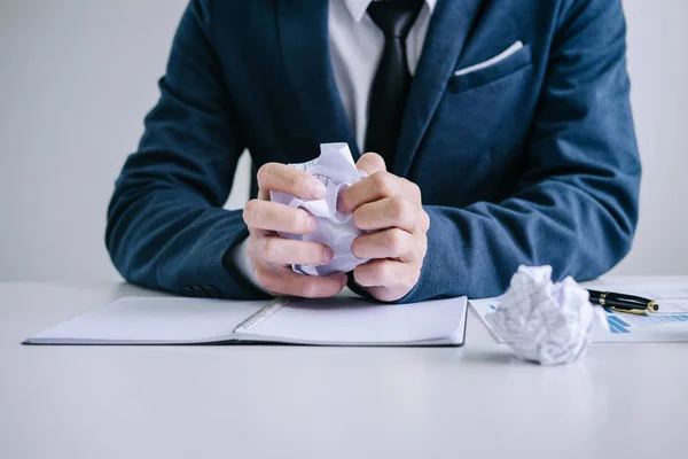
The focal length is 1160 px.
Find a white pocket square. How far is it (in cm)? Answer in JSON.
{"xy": [492, 60], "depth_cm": 114.7}
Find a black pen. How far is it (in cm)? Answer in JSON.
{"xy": [624, 302], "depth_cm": 86.3}
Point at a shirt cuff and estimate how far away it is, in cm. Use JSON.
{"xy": [245, 263], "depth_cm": 96.6}
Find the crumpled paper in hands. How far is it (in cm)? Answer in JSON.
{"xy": [327, 209], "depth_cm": 85.0}
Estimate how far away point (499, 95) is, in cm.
115.2
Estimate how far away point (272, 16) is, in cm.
119.7
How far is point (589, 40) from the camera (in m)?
1.148
